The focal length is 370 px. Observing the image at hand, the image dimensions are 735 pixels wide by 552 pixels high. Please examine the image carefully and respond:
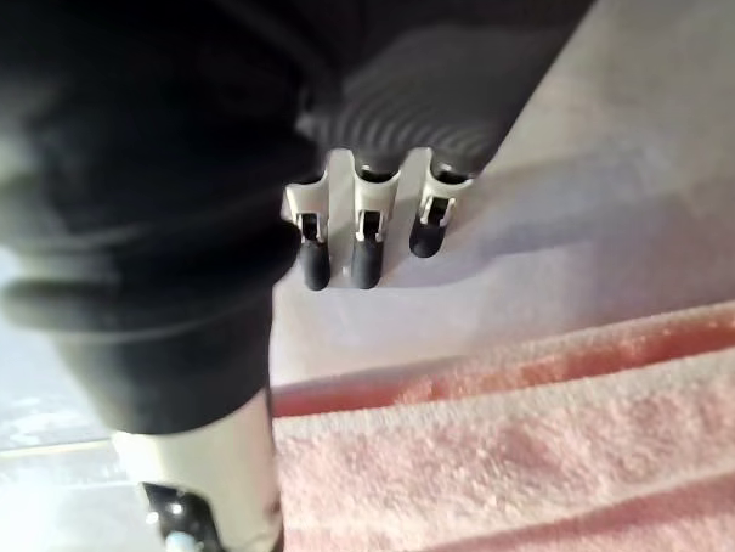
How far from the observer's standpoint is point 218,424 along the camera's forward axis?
0.194ft

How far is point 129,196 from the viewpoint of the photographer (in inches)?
1.60

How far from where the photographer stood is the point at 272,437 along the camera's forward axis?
7.6 centimetres

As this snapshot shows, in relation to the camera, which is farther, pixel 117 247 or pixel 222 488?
pixel 222 488

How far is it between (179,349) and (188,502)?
0.105 feet

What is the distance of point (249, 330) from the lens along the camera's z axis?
2.41 inches

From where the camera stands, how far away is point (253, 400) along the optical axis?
2.57 inches

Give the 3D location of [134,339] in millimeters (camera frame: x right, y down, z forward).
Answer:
(-32, 9, 48)

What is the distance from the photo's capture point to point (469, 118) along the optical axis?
79mm

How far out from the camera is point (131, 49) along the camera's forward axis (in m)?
0.037

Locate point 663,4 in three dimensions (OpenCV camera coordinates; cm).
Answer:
(8.7, -8.0, 11.2)

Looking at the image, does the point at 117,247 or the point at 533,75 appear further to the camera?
the point at 533,75

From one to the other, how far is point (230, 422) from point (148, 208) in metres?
0.038

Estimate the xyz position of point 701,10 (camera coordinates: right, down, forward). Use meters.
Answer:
(0.098, -0.078, 0.111)

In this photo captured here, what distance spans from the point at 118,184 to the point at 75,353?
2.4 centimetres

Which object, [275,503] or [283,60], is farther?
[275,503]

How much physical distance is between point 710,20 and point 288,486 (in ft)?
0.783

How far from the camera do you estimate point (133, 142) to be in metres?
0.040

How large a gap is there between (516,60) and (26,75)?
6.9 cm

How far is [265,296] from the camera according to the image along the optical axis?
62 mm

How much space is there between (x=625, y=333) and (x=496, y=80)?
13.2 centimetres
